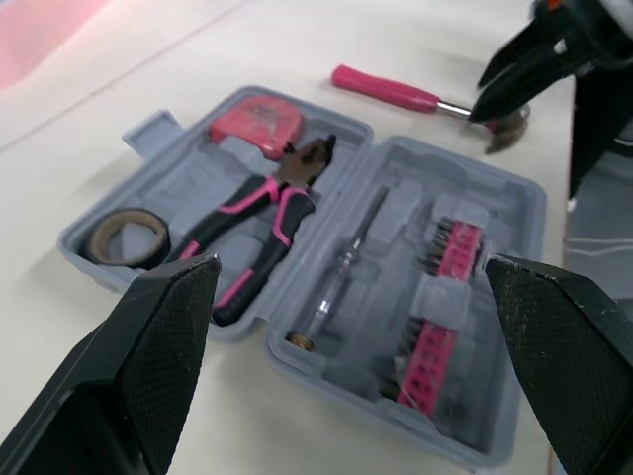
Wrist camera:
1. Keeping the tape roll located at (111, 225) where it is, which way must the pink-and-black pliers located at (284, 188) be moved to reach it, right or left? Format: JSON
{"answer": "left"}
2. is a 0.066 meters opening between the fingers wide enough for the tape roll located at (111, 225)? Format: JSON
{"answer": true}
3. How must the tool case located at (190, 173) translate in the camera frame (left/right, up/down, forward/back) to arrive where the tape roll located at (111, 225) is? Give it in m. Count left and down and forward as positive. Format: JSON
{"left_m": 0.036, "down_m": 0.036, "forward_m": -0.035}
